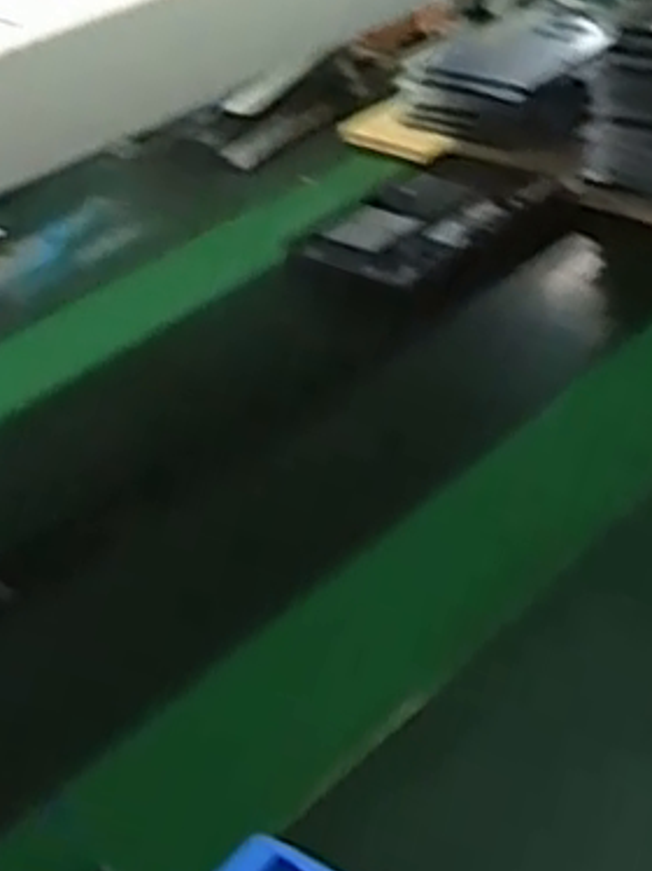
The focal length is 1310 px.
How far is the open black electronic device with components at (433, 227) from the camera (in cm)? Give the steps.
Edge pixels: (294, 254), (571, 201)
Actual size ≈ 28.2 cm
Apparent size = sqrt((571 - 294)^2 + (254 - 201)^2) = 282 px
Distance = focal length * actual size / apparent size = 1310 * 28.2 / 282 = 131.0 cm
